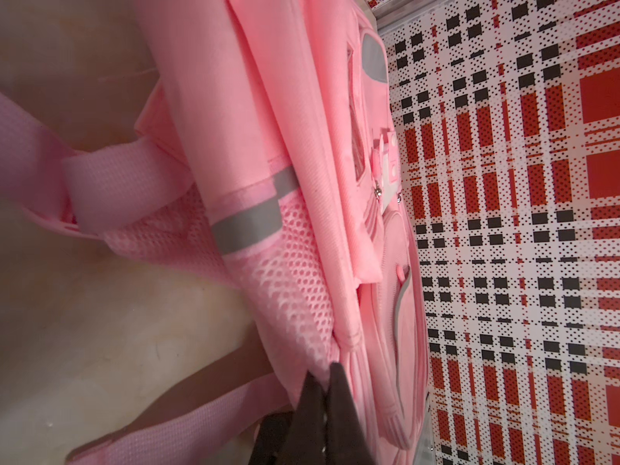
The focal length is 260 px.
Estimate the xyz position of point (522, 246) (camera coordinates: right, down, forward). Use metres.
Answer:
(0.395, 0.024, 0.466)

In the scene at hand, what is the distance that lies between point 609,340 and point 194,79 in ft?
2.19

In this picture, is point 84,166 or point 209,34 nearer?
point 209,34

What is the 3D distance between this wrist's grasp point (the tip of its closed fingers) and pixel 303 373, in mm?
14

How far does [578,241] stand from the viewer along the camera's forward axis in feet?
1.38

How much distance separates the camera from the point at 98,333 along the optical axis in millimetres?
121

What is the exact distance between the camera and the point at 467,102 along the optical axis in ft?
1.60

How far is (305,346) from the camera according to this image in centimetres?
8.1

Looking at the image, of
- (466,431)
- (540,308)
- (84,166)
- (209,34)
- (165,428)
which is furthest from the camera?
(466,431)

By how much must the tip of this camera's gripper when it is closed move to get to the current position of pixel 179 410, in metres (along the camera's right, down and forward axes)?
(-0.073, 0.039, 0.046)

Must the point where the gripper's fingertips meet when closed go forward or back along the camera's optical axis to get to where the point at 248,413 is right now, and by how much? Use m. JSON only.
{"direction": "forward", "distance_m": 0.064}

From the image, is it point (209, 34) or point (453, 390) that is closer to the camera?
point (209, 34)

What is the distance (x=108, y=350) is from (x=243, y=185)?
10.9 cm

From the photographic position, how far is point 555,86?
0.41m

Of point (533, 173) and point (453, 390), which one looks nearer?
point (533, 173)

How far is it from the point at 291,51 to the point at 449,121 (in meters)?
0.54

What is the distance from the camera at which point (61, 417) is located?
11.0cm

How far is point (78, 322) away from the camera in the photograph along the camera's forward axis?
116 millimetres

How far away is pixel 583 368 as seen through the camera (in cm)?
43.7

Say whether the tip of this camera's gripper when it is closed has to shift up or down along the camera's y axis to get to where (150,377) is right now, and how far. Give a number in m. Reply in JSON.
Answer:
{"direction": "down", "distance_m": 0.020}

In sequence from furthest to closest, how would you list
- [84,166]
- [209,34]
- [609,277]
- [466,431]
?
[466,431], [609,277], [84,166], [209,34]

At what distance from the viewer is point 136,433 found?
4.93 inches

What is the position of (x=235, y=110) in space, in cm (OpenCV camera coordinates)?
(-2.0, -3.0, 7.0)

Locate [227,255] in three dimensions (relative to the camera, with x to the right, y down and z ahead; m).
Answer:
(-0.024, 0.006, 0.076)

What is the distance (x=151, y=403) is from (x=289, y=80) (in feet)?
0.51

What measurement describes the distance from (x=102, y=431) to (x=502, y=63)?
0.66 metres

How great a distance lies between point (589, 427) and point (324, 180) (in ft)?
2.29
